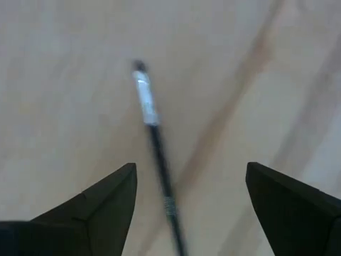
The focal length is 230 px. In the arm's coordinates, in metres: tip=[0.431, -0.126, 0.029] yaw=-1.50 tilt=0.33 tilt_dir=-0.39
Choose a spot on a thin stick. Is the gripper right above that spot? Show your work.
Thin stick: pixel (155, 142)
Spot straight below the gripper: (178, 160)
Offset right in the image ≈ -0.013 m
Offset up in the image ≈ 0.011 m
Image right, in the arm's axes = (cos(yaw), sin(yaw)) = (cos(-1.50), sin(-1.50)) = (0.071, -0.997)
Image up, in the arm's axes = (-sin(yaw), cos(yaw)) = (0.997, 0.071)
Move = offset right * image right + offset up * image up = -0.013 * (0.071, -0.997) + 0.011 * (0.997, 0.071) = (0.010, 0.014) m
New position = tip + move = (0.431, -0.126) + (0.010, 0.014) = (0.441, -0.112) m
Distance to move = sqrt(0.010^2 + 0.014^2) = 0.017 m
Lined up (within 0.02 m)? 0.017 < 0.02, so yes
